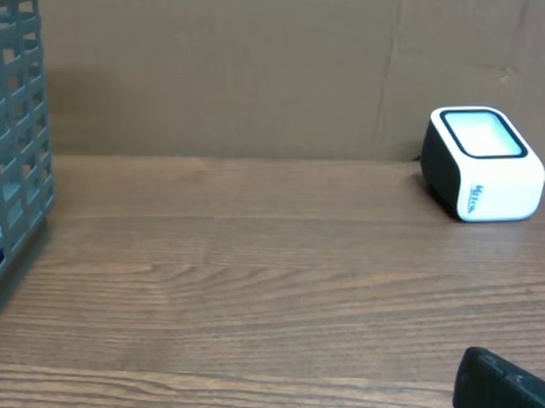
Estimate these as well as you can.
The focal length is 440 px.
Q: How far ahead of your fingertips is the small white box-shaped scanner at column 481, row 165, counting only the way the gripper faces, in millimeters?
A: 350 millimeters.
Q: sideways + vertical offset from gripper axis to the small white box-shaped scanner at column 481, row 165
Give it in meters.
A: Right: 0.267 meters / down: 0.076 meters.
